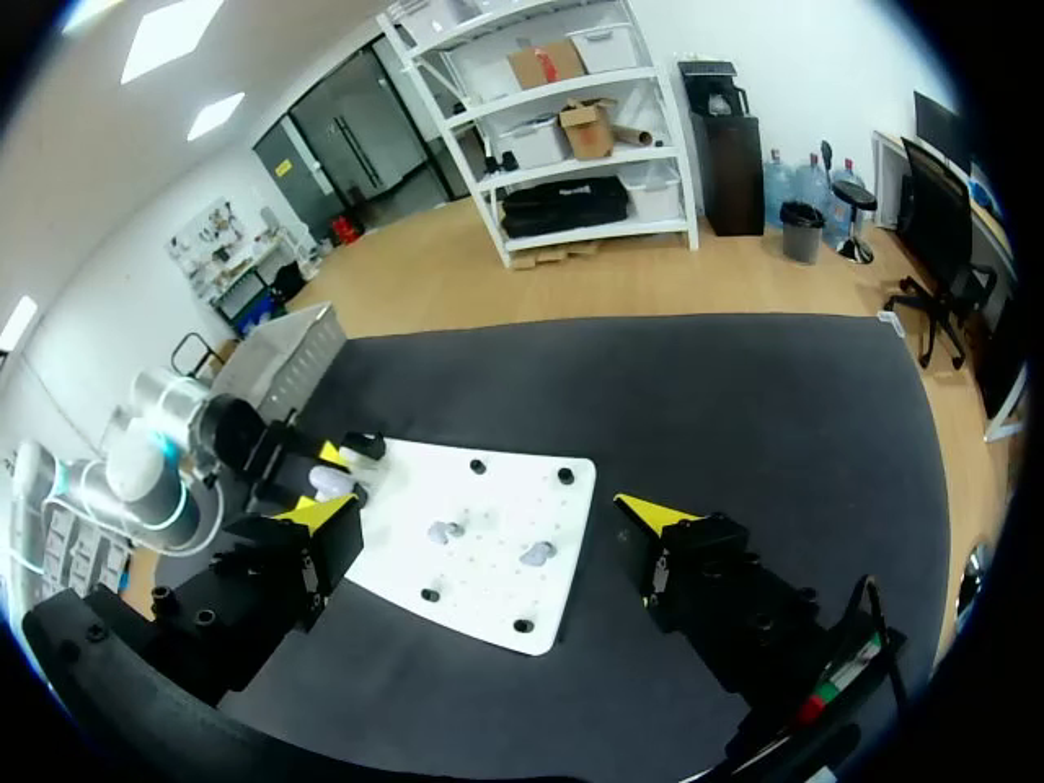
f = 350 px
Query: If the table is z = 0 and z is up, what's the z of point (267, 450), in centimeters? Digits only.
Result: 9.3
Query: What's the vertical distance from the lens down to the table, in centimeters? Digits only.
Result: 25.7
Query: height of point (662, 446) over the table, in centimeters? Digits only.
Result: 0.0
